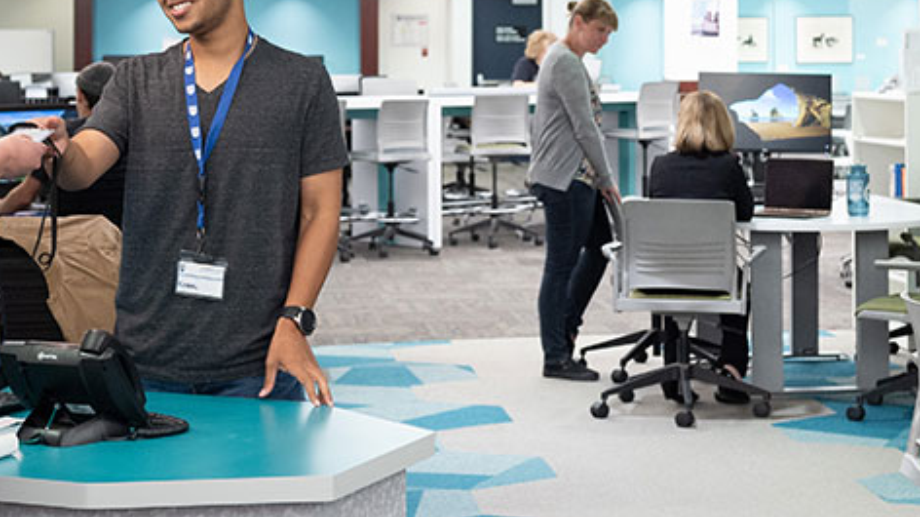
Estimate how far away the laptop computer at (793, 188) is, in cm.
785.2
